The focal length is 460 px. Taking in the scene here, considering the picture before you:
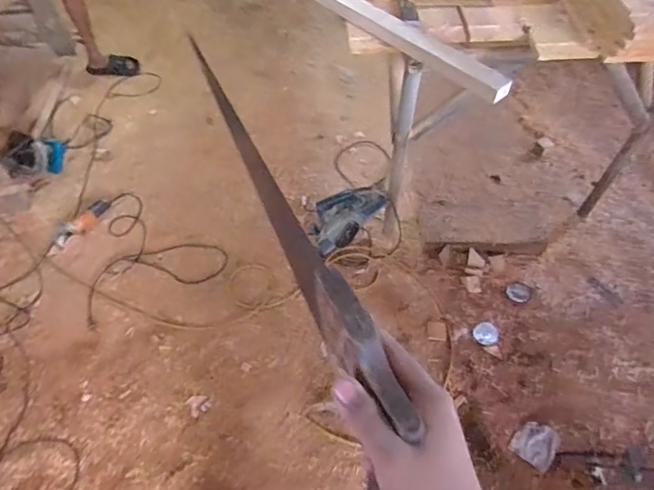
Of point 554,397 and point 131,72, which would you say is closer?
point 554,397

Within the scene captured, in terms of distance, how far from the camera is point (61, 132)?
233.0 centimetres

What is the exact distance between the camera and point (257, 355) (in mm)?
1586

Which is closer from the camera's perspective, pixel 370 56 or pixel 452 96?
pixel 452 96

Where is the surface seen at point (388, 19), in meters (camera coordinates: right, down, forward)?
(0.158, -0.575, 1.183)

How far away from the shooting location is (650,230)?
2.03 meters

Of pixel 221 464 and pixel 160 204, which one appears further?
pixel 160 204

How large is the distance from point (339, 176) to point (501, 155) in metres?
0.74

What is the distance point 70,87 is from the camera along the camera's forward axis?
8.141ft

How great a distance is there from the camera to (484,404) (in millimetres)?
1470

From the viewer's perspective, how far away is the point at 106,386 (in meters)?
1.53

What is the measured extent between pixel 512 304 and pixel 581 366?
29.3 cm

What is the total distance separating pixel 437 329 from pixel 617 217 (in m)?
1.01

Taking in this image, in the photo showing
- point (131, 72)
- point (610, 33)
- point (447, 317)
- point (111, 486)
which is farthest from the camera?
point (131, 72)

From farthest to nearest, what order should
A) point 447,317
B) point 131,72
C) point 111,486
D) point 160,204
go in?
point 131,72 > point 160,204 > point 447,317 > point 111,486

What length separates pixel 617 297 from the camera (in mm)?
1697

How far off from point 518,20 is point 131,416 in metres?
1.62

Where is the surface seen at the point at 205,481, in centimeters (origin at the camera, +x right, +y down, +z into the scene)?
(-35.8, 69.8, 136.4)

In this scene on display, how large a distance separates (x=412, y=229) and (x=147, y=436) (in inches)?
46.36

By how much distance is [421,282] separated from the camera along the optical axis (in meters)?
1.75

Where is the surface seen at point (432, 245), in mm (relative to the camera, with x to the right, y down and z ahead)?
(410, 1, 1801)

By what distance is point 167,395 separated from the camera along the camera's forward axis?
1507 millimetres

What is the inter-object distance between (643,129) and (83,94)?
8.348ft
